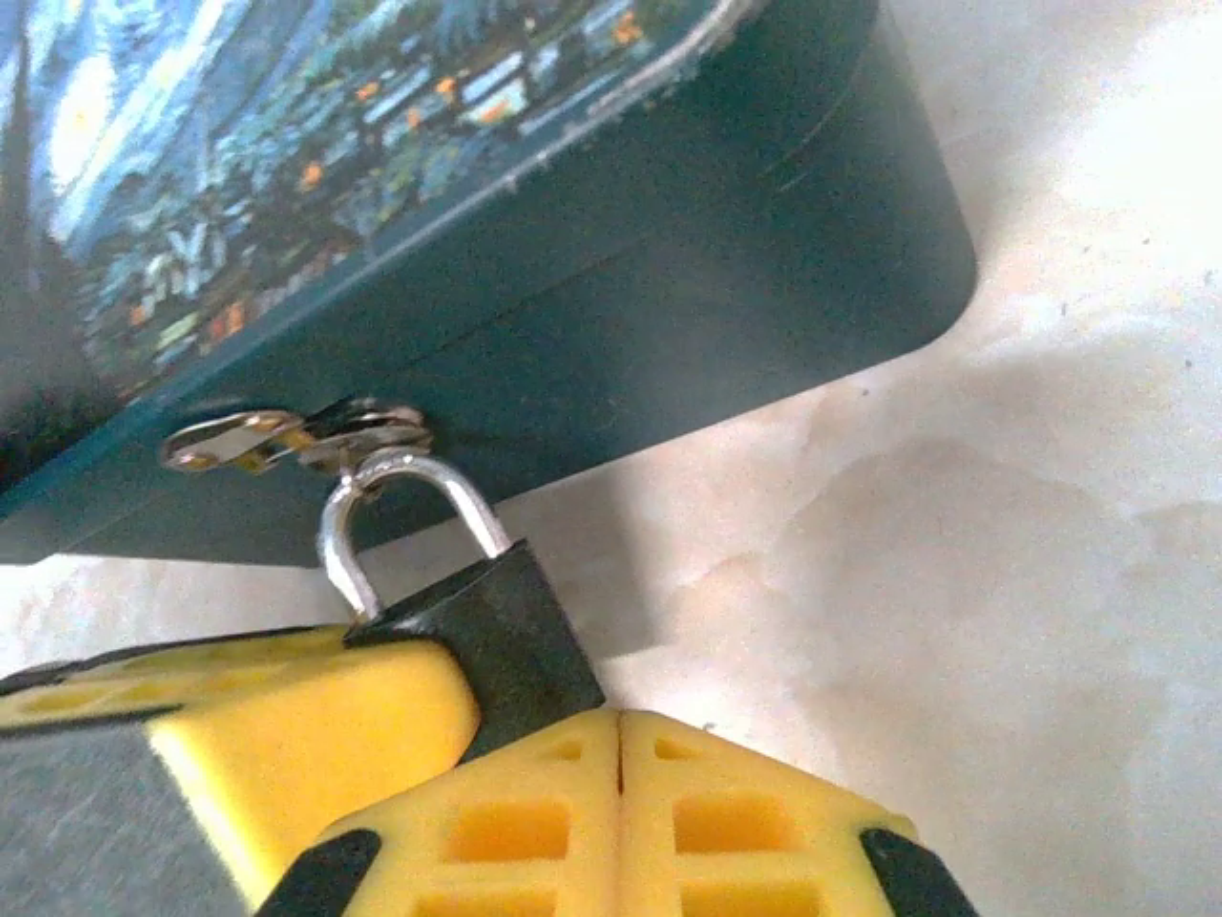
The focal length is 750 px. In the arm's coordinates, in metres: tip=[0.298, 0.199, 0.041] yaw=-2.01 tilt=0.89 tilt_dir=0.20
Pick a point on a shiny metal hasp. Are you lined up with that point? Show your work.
Shiny metal hasp: pixel (247, 440)
Where the gripper would land if lowered vertically: (734, 726)
Error right in the picture: about -0.033 m
Error up in the picture: about 0.037 m
Picture right, in the arm's axes = (cos(yaw), sin(yaw)) = (cos(-2.01), sin(-2.01)) = (-0.425, -0.905)
Picture up, in the arm's axes = (-sin(yaw), cos(yaw)) = (0.905, -0.425)
Move = error right * picture right + error up * picture up = -0.033 * (-0.425, -0.905) + 0.037 * (0.905, -0.425) = (0.048, 0.014) m
Goal = tip + move = (0.298, 0.199) + (0.048, 0.014) = (0.346, 0.213) m
Distance to move = sqrt(0.048^2 + 0.014^2) = 0.050 m
Lined up (within 0.02 m)? 0.050 >= 0.02, so no
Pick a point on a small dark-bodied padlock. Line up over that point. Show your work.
Small dark-bodied padlock: pixel (487, 640)
Where the gripper would land if lowered vertically: (734, 726)
Error right in the picture: about -0.023 m
Error up in the picture: about 0.014 m
Picture right, in the arm's axes = (cos(yaw), sin(yaw)) = (cos(-2.01), sin(-2.01)) = (-0.425, -0.905)
Picture up, in the arm's axes = (-sin(yaw), cos(yaw)) = (0.905, -0.425)
Move = error right * picture right + error up * picture up = -0.023 * (-0.425, -0.905) + 0.014 * (0.905, -0.425) = (0.022, 0.015) m
Goal = tip + move = (0.298, 0.199) + (0.022, 0.015) = (0.320, 0.214) m
Distance to move = sqrt(0.022^2 + 0.015^2) = 0.027 m
Lined up to begin with (within 0.02 m)? 0.027 >= 0.02, so no
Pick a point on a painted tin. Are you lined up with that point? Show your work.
Painted tin: pixel (726, 230)
Where the gripper would land if lowered vertically: (734, 726)
Error right in the picture: about 0.027 m
Error up in the picture: about 0.053 m
Picture right, in the arm's axes = (cos(yaw), sin(yaw)) = (cos(-2.01), sin(-2.01)) = (-0.425, -0.905)
Picture up, in the arm's axes = (-sin(yaw), cos(yaw)) = (0.905, -0.425)
Move = error right * picture right + error up * picture up = 0.027 * (-0.425, -0.905) + 0.053 * (0.905, -0.425) = (0.036, -0.047) m
Goal = tip + move = (0.298, 0.199) + (0.036, -0.047) = (0.334, 0.152) m
Distance to move = sqrt(0.036^2 + (-0.047)^2) = 0.059 m
Lined up (within 0.02 m)? 0.059 >= 0.02, so no
